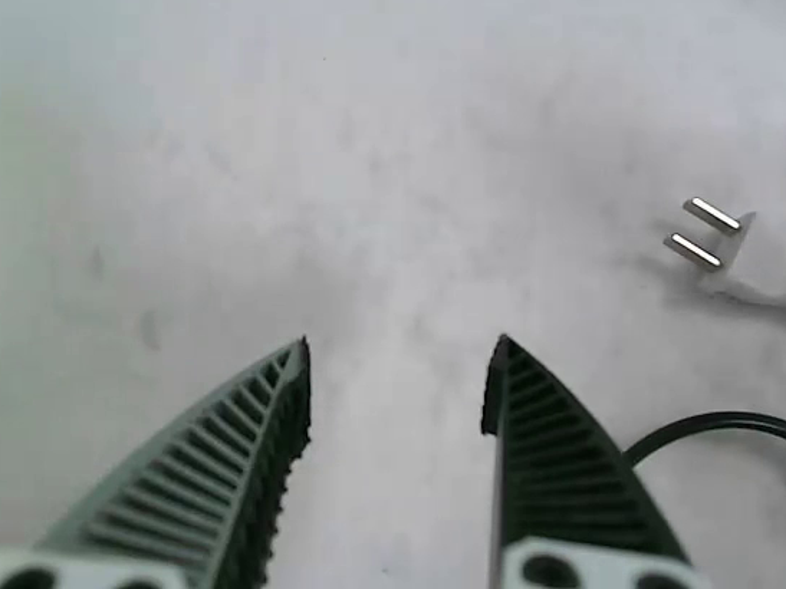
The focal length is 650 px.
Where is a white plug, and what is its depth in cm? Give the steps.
Pixel: (750, 266)
Edge pixels: (729, 296), (751, 213)
Size in pixels = √((751 − 729)² + (296 − 213)²) = 86 px
Physical size ≈ 2.4 cm
Distance = focal length × physical size / size in pixels = 650 × 2.4 / 86 = 18.1 cm
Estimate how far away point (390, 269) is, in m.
0.192
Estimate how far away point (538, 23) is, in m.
0.212
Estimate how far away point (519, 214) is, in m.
0.194
